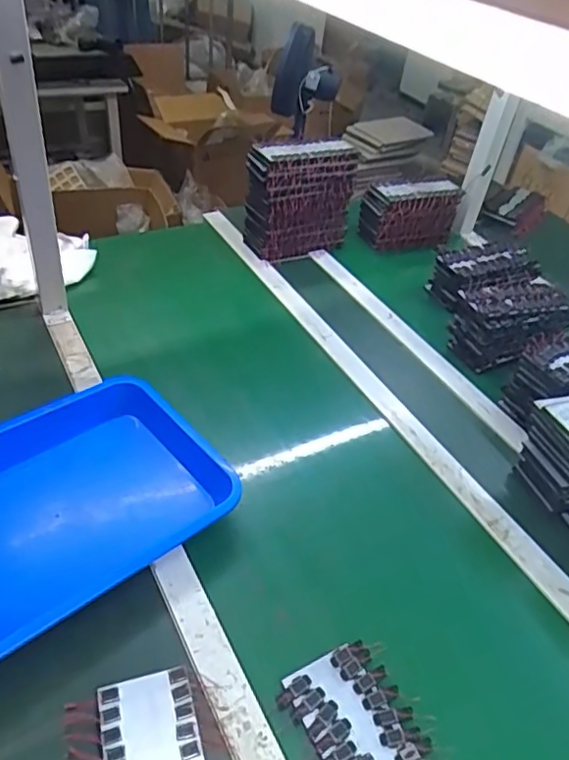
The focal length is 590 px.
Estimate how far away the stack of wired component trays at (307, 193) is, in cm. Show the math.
Opposite edges: (300, 142), (300, 256)
True span ≈ 23.8 cm
Span in the image = 256 − 142 = 114 px
Depth = focal length × true span ÷ span in the image = 590 × 23.8 ÷ 114 = 123.2 cm
